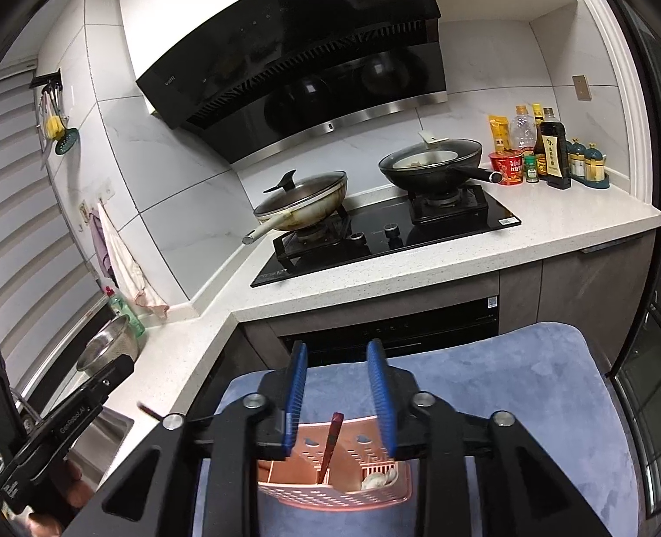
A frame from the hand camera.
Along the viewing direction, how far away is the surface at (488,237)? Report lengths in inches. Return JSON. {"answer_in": 21.4}
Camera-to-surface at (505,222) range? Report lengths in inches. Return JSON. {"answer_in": 21.6}
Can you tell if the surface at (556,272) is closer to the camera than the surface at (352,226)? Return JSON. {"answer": true}
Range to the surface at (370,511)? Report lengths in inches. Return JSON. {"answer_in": 8.9}
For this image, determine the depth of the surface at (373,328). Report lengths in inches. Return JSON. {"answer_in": 25.7}
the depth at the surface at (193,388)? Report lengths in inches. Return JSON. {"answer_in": 19.5}
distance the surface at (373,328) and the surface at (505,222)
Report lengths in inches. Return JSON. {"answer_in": 16.8}
